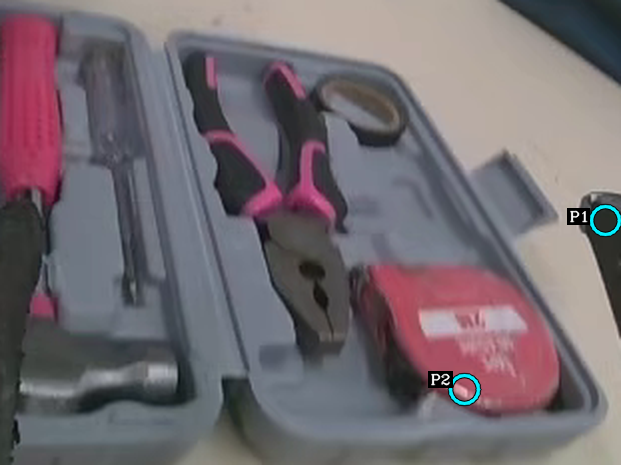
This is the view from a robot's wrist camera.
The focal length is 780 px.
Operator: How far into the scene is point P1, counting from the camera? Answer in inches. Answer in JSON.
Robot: {"result_in": 3.9}
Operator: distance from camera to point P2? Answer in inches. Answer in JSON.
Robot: {"result_in": 9.3}
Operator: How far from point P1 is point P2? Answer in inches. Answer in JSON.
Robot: {"result_in": 5.7}
